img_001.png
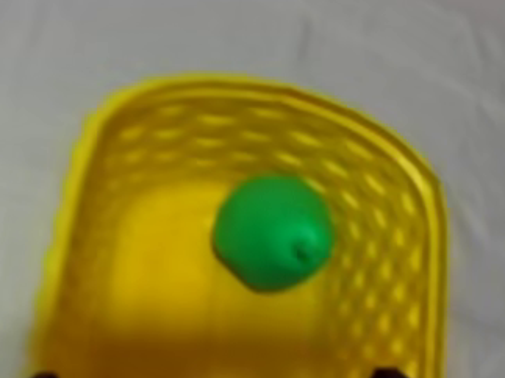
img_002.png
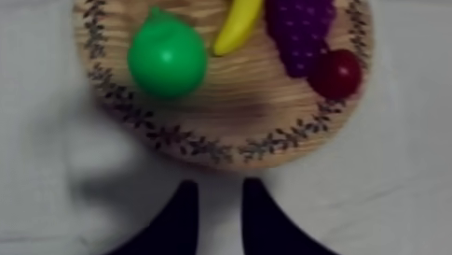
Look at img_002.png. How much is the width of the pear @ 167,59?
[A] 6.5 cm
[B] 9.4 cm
[A]

